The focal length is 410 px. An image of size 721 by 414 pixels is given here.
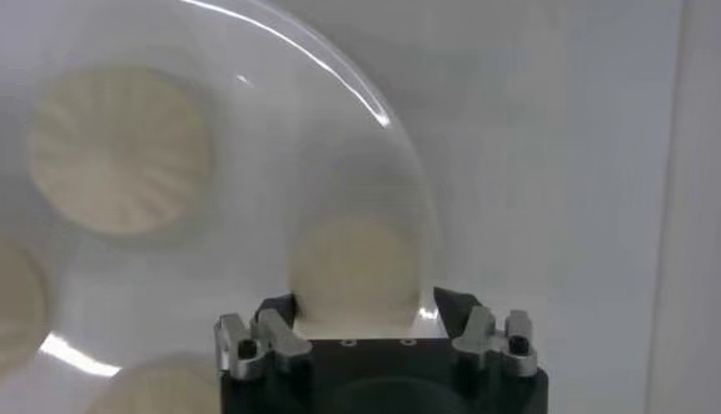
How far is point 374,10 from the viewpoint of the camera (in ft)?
0.826

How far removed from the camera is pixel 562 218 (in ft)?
0.987

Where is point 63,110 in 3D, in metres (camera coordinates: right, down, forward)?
(-0.151, -0.049, 0.204)

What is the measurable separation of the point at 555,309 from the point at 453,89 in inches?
6.86

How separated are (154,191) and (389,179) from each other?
0.419 feet

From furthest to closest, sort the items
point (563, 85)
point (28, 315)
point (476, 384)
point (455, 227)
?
1. point (563, 85)
2. point (455, 227)
3. point (28, 315)
4. point (476, 384)

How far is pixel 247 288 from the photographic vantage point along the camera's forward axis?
248mm

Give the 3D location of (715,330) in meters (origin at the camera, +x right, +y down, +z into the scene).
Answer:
(0.267, 0.093, 0.314)

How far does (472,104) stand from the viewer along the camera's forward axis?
27.5 cm

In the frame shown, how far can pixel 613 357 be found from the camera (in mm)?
321

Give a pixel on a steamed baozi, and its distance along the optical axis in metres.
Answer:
(357,265), 0.232 metres

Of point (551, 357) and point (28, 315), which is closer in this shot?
point (28, 315)

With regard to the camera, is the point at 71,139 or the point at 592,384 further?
the point at 592,384

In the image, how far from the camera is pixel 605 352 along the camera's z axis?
318 mm

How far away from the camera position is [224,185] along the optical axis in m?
0.223

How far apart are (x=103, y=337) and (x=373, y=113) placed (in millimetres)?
186

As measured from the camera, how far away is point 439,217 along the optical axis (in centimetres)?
26.9

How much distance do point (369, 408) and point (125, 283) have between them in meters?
0.153
